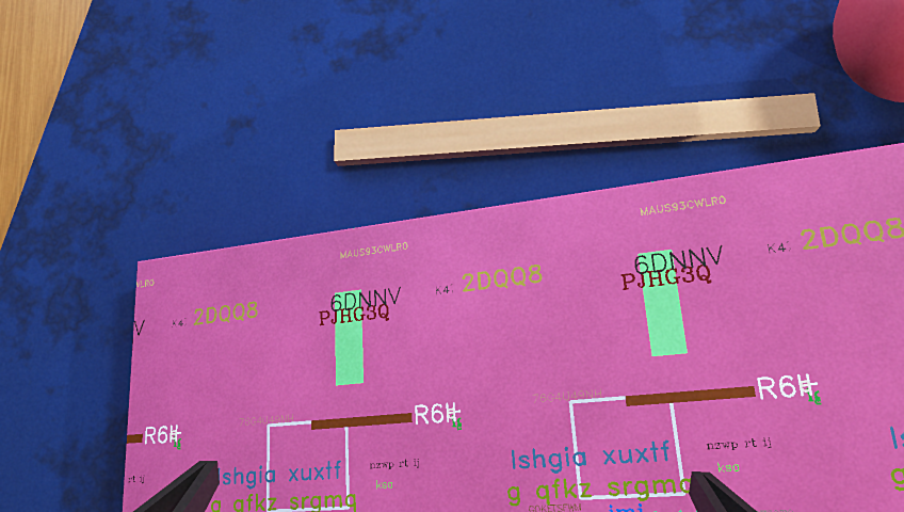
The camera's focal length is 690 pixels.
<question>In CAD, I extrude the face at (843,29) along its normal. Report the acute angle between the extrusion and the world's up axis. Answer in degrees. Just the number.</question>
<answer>88</answer>
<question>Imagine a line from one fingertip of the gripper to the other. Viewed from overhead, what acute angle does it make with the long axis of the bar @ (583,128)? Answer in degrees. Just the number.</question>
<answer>2</answer>
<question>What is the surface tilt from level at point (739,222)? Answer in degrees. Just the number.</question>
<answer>9</answer>
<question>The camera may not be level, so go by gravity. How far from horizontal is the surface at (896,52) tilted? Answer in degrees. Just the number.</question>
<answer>64</answer>
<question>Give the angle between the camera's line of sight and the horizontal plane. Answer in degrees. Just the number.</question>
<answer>73</answer>
